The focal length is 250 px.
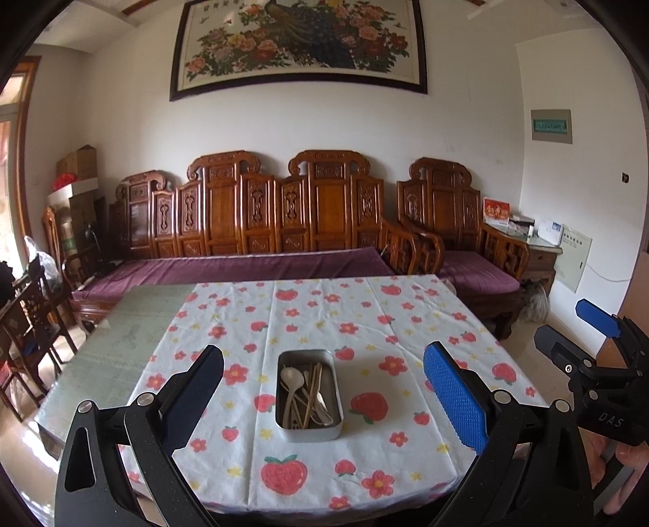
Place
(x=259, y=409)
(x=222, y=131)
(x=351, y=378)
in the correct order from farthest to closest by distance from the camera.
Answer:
(x=222, y=131), (x=351, y=378), (x=259, y=409)

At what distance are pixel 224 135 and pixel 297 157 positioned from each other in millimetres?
534

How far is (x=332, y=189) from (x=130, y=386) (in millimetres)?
1467

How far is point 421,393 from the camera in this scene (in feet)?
1.59

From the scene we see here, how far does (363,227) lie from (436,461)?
4.646ft

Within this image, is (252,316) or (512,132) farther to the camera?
(512,132)

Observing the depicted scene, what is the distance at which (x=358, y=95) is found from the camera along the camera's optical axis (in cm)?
132.2

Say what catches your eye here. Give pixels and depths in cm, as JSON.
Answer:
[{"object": "purple cushion", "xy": [243, 268], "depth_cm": 135.0}, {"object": "table", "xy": [134, 324], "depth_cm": 67.1}, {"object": "armchair", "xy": [467, 251], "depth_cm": 159.3}, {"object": "pale spoon", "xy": [293, 379], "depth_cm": 49.0}, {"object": "metal tin", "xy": [284, 405], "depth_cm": 45.8}, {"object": "strawberry-print cloth", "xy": [365, 333], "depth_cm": 69.0}]

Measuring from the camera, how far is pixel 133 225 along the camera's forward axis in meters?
1.46

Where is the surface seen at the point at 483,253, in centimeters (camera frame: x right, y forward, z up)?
(118.6, 158.2, 16.9)

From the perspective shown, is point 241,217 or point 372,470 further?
point 241,217

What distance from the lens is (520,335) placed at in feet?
4.40

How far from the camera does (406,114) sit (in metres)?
1.39

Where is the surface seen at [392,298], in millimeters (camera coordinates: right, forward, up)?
(243, 857, -82)

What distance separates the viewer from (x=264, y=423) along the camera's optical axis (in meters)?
0.42

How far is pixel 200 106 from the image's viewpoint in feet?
4.12

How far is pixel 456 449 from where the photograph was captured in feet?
1.12

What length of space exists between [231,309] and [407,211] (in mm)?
1308
